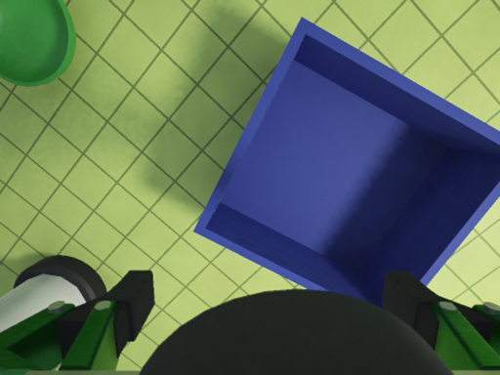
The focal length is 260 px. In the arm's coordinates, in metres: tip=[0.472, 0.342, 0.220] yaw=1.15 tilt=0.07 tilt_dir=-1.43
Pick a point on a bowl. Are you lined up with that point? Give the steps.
Bowl: pixel (35, 41)
Where the gripper would land: (266, 200)
Error right in the image ≈ -0.199 m
Error up in the image ≈ 0.136 m
Image right, in the arm's axes = (cos(yaw), sin(yaw)) = (cos(1.15), sin(1.15)) = (0.408, 0.913)
Image up, in the arm's axes = (-sin(yaw), cos(yaw)) = (-0.913, 0.408)
Move = error right × image right + error up × image up = -0.199 × (0.408, 0.913) + 0.136 × (-0.913, 0.408) = (-0.205, -0.126) m
Target = tip + move = (0.472, 0.342) + (-0.205, -0.126) = (0.267, 0.216) m
Length of the move = √((-0.205)² + (-0.126)²) = 0.241 m
Lined up (within 0.02 m)? 0.241 ≥ 0.02, so no
